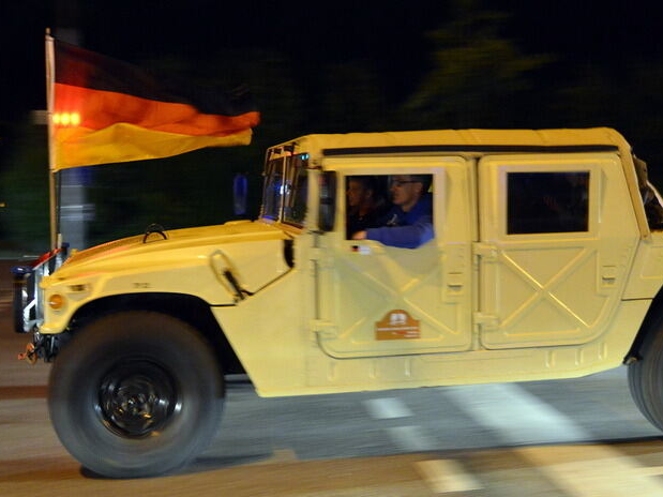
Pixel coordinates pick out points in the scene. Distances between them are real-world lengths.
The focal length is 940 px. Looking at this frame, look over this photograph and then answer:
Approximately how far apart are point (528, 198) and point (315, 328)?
1536mm

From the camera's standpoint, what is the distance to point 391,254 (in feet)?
18.3

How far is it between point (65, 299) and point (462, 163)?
246 cm

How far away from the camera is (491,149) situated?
574 cm

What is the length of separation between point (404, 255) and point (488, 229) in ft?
1.81

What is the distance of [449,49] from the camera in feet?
56.3

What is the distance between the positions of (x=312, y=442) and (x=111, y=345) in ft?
5.22

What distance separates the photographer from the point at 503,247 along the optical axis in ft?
18.8

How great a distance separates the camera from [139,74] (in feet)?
22.2

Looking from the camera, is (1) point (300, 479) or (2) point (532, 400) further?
(2) point (532, 400)

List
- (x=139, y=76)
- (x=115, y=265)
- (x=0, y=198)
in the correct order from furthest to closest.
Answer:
(x=0, y=198)
(x=139, y=76)
(x=115, y=265)

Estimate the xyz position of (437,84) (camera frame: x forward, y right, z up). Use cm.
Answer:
(1738, 196, 305)

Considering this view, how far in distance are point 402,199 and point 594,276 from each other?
130 centimetres

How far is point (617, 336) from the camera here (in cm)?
596

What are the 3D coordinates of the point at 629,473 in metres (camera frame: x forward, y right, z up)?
(5.53, 1.75, -1.33)

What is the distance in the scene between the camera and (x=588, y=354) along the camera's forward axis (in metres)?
5.94

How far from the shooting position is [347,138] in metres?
5.67

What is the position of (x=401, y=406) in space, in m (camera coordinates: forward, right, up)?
(7.06, 0.52, -1.19)

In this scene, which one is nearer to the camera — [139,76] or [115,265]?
[115,265]

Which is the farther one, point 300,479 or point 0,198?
point 0,198

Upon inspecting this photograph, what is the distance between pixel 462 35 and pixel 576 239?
1186cm

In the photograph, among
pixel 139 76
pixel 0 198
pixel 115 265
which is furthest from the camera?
pixel 0 198

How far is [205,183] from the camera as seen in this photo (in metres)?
17.3
